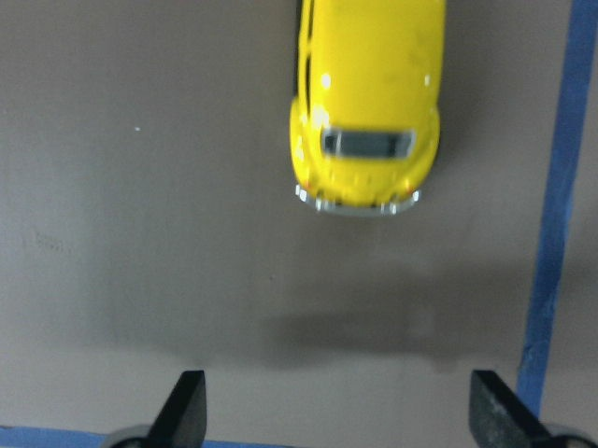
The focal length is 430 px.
Report the depth value at the car at <366, 104>.
(A) 238mm
(B) 117mm
-> B
How far do I need to slide sideways to line up with the car at <366, 104> in mm? A rough figure will do.
-> 5mm right
Is it an upward or downward move in the gripper's image to point at the car at <366, 104>?
(A) up
(B) down
-> A
